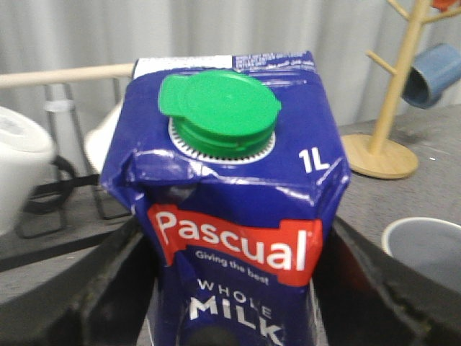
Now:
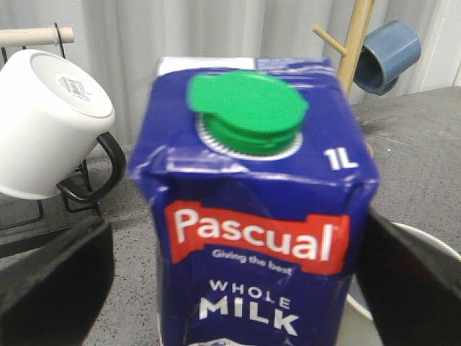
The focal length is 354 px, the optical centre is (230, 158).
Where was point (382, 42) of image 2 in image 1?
[428, 62]
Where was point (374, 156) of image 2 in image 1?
[419, 164]
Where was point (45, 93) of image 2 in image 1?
hidden
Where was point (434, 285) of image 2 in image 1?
on the gripper
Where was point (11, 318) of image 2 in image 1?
on the gripper
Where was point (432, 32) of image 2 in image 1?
out of view
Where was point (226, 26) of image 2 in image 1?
[285, 47]
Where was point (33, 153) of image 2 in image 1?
hidden
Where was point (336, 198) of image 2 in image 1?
moved
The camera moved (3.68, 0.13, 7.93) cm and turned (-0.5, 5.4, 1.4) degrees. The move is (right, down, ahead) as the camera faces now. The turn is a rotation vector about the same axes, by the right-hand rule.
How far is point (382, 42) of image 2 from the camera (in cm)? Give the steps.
Same point in image 1: (428, 62)
Lens distortion: small
With the camera's turn undone = (428, 62) rotated by (0.5, -5.4, -1.4) degrees = (384, 59)
Parallax in y = 59 - 42 = 17 px
Pixels from centre = 59 - 158 = -99 px
Depth = (focal length * move down - pixels from centre * move ahead) / parallax = (354 * 0.13 - (-99) * 7.93) / 17 = (46.02 - (-785.07)) / 17 = 831.09 / 17 = 48.9 cm
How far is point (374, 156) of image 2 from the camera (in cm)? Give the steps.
Same point in image 1: (419, 164)
Lens distortion: small
With the camera's turn undone = (419, 164) rotated by (0.5, -5.4, -1.4) degrees = (378, 157)
Parallax in x = 378 - 374 = 4 px, too small to triangulate
Depth by eye ~ 52.8 cm
